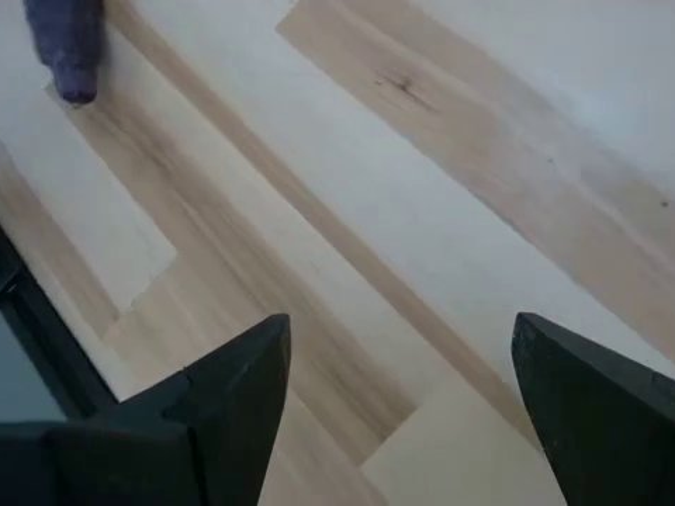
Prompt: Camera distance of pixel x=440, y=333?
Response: It's about 14.5 centimetres away.

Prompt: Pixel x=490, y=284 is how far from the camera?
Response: It's roughly 14.2 centimetres from the lens.

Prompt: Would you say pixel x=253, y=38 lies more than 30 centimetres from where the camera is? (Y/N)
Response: N

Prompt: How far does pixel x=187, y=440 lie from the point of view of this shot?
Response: The camera is 6.0 centimetres from pixel x=187, y=440.

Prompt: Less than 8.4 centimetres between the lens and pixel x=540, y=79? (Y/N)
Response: N

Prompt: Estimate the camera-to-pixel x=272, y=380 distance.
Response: 9.2 centimetres.

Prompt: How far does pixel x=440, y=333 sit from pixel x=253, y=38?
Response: Straight line: 13.6 centimetres.

